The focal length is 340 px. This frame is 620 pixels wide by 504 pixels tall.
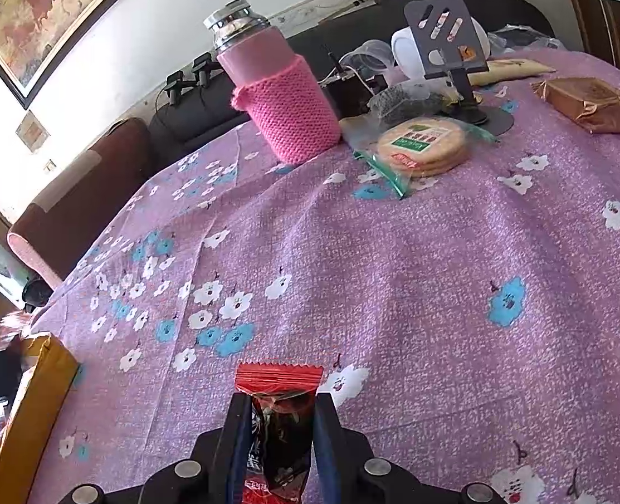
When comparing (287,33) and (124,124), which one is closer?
(287,33)

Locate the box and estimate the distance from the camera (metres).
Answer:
[46, 394], 0.225 metres

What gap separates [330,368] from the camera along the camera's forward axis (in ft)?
0.529

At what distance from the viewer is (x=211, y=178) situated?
18.68 inches

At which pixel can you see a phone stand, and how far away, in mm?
[454, 43], 240 mm

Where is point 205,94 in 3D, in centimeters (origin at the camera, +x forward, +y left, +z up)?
(139.9, 45.0, 73.5)

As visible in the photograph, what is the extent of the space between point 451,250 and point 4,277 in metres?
3.622

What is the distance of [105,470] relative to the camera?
0.529 ft

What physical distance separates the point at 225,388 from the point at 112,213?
1.569m

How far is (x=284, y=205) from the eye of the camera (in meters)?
0.290

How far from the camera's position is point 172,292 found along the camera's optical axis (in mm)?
277

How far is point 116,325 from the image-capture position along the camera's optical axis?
11.40 inches

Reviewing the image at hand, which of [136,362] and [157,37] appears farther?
[157,37]

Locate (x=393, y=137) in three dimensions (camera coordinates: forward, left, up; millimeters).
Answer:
(277, -72, 100)

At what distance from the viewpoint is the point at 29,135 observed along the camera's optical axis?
1837mm

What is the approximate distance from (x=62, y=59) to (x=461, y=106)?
2258 mm

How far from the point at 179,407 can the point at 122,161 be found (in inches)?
67.47

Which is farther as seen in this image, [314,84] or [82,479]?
[314,84]

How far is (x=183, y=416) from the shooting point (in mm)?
173
